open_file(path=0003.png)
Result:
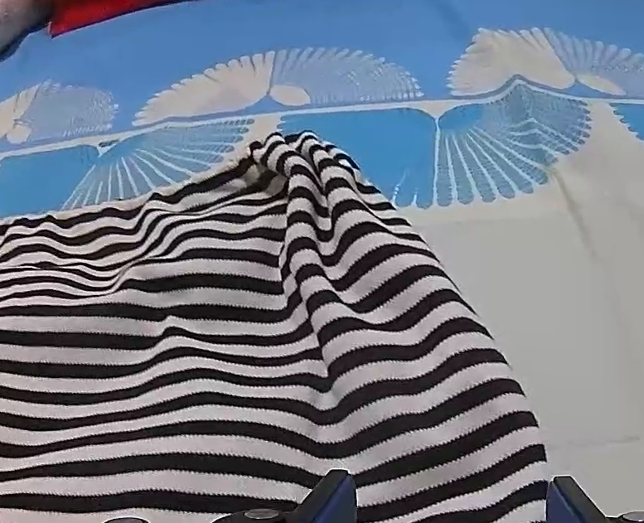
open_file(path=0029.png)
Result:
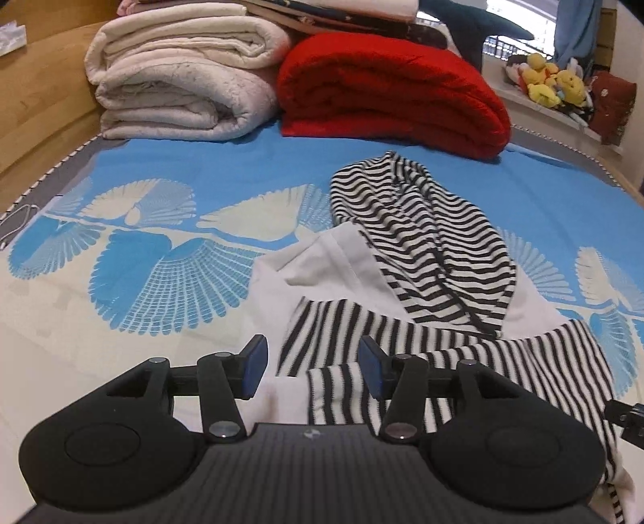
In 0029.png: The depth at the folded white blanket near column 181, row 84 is 55 cm.
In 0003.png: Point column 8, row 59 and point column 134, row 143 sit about 51 cm from each other.
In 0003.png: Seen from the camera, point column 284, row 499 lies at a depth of 23 cm.
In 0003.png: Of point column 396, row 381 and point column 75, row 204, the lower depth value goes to point column 396, row 381.
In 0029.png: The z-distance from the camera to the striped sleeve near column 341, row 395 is 22 cm.
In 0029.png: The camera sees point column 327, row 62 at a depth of 50 cm.
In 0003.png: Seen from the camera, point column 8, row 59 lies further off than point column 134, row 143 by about 31 cm.
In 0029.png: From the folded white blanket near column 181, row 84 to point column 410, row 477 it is 77 cm.
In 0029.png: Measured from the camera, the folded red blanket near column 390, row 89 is 54 cm away.
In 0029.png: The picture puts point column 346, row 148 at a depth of 60 cm.
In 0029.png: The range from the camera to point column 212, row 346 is 28 cm.
